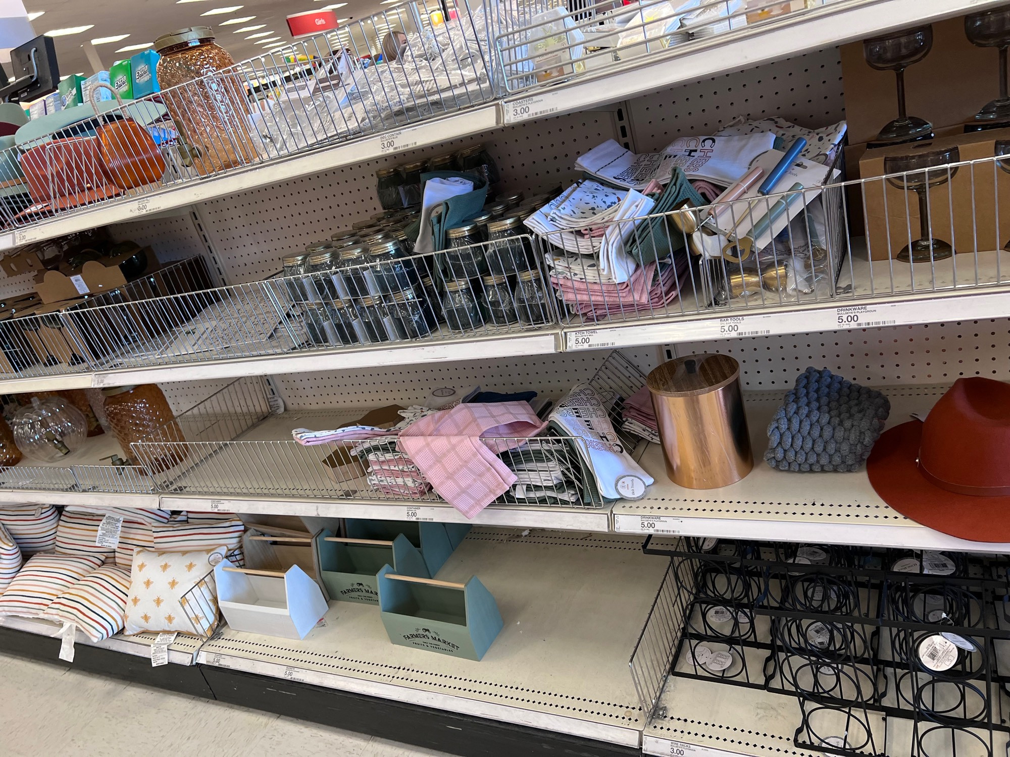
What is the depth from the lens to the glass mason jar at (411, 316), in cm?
146.3
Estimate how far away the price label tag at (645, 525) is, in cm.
133.3
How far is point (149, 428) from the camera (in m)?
2.176
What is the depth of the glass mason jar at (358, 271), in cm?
143.8
